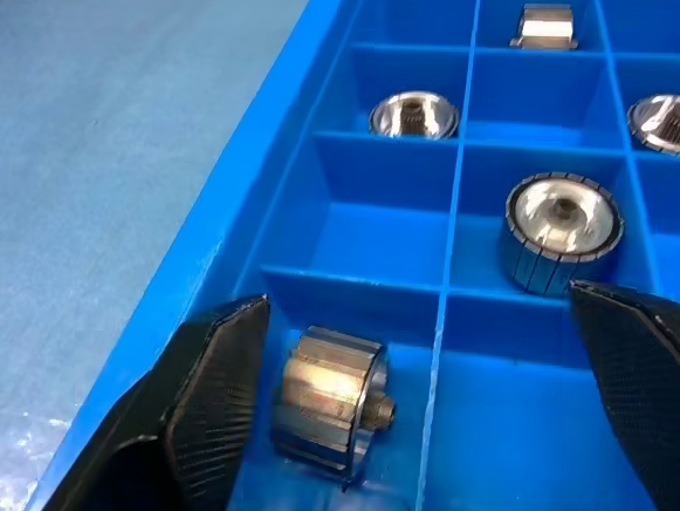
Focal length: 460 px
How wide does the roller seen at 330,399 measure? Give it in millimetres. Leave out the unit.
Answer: 32
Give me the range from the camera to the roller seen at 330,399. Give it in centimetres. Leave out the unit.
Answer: 11.3
